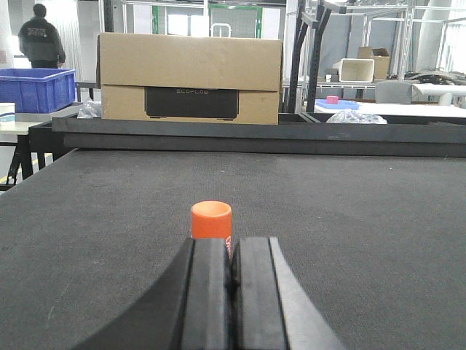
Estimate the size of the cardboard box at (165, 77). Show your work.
Actual size ≈ 44.2 cm
Endpoints: (100, 75), (279, 82)
Size in the image = √((279 - 100)² + (82 - 75)²) = 179 px
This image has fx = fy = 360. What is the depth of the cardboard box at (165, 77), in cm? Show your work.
Depth = focal length · actual size / size in the image = 360 · 44.2 / 179 = 88.9 cm
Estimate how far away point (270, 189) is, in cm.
67.4
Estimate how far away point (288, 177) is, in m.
0.744
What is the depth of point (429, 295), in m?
0.376
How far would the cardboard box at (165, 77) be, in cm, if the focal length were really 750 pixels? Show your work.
Depth = focal length · actual size / size in the image = 750 · 44.2 / 179 = 185.2 cm
